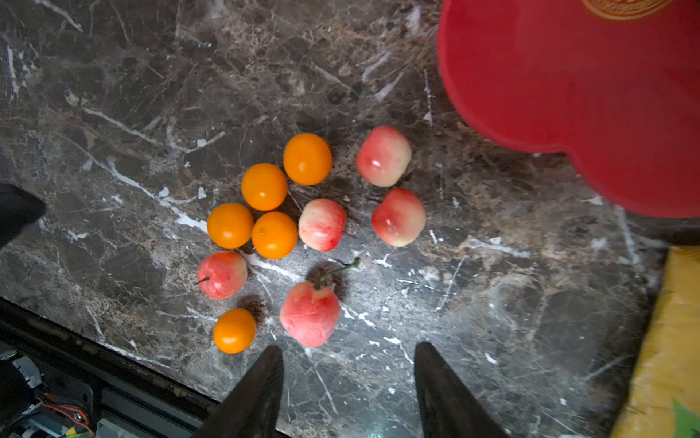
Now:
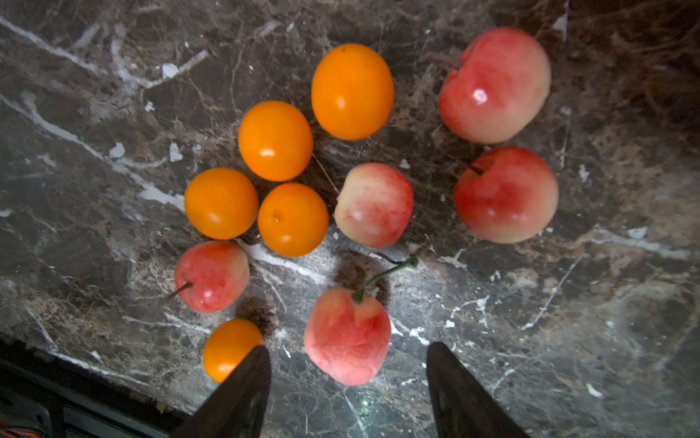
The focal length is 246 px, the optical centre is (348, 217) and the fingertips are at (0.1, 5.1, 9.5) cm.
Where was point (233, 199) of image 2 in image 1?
[238, 223]
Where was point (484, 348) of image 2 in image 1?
[411, 327]
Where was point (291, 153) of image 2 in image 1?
[273, 194]
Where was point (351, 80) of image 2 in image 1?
[306, 154]
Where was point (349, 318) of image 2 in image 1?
[308, 297]
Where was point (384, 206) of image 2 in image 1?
[322, 224]
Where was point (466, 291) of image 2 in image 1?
[393, 284]
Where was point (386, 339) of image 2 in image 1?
[332, 313]
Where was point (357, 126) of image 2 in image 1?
[309, 178]
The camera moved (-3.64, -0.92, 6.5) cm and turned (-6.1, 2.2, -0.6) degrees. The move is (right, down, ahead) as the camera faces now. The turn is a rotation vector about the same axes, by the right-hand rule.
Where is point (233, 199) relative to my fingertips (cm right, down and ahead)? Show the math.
In image 1: (238, 223)
Lens distortion: small
Corrected for the turn = (238, 223) rotated by (6.1, -2.2, 0.6) degrees = (226, 195)
Parallax in x = 226 - 233 = -7 px, too small to triangulate
Depth by eye: about 11.4 cm
Right of the camera = (x - centre x) * depth / focal length = (233 - 348) * 11.4 / 246 = -5.3 cm
Down from the camera = (y - centre y) * depth / focal length = (199 - 217) * 11.4 / 246 = -0.8 cm
Offset = (right, down, depth) - fingertips = (-5.3, -0.8, 11.4) - (0.1, 5.1, 9.5) = (-5.4, -5.9, 1.9) cm
Between the fingers? no
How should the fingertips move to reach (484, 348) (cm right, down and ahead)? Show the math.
In image 1: (411, 327)
Lens distortion: small
Corrected for the turn = (411, 327) rotated by (6.1, -2.2, 0.6) degrees = (398, 297)
Parallax in x = 398 - 484 = -86 px
Pixels from centre = 398 - 348 = 50 px
Depth = (focal length * move right - pixels from centre * move ahead) / parallax = (246 * (-3.64) - 50 * 6.5) / (-86) = (-895.44 - 325) / (-86) = -1220.44 / (-86) = 14.2 cm
Right of the camera: about 7.9 cm
Down from the camera: about 7.0 cm
Offset = (right, down, depth) - fingertips = (7.9, 7.0, 14.2) - (0.1, 5.1, 9.5) = (7.8, 1.9, 4.7) cm
Between the fingers? no
